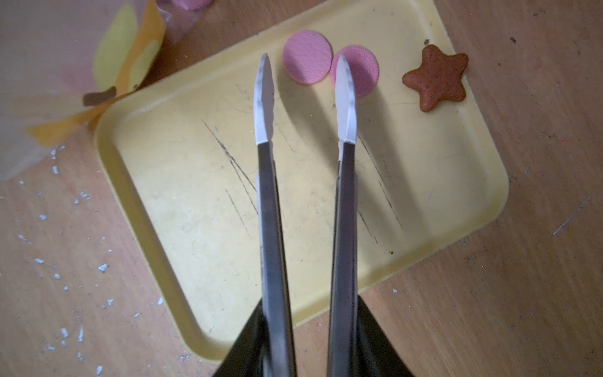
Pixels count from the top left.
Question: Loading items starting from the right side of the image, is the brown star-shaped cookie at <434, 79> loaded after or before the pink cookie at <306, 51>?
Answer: before

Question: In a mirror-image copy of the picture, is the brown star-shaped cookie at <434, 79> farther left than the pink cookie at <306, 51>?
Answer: yes

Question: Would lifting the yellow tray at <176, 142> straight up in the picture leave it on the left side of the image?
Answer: yes

